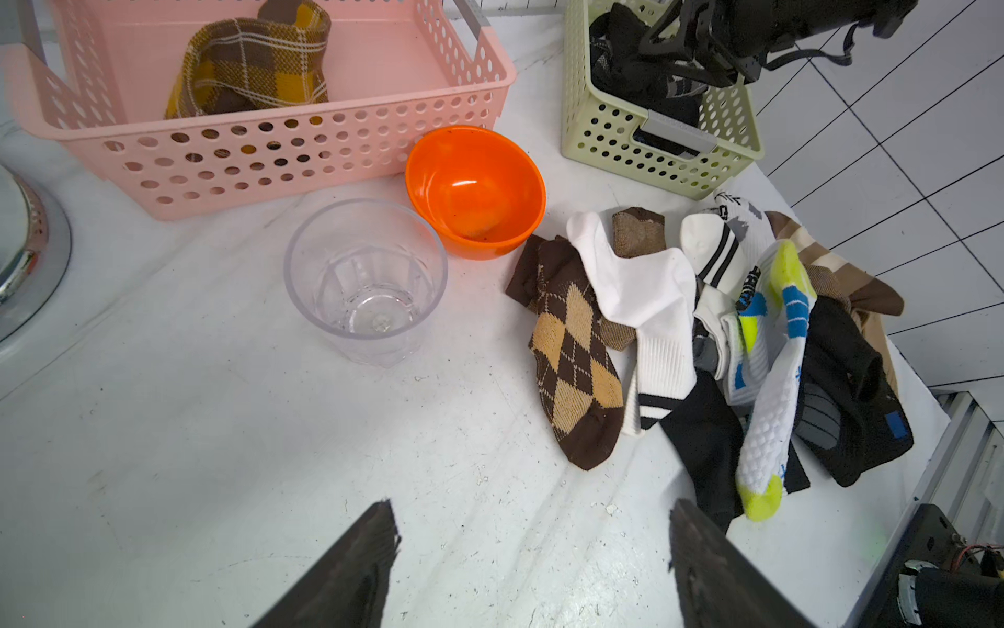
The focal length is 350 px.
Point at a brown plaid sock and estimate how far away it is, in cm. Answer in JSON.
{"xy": [251, 65], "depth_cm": 25.1}
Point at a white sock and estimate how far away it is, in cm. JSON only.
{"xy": [647, 305], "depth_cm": 29.3}
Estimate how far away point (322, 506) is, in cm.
22.0
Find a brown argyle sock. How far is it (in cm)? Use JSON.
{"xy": [575, 348], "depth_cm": 28.9}
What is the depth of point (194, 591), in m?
0.191
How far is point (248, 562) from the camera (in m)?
0.201
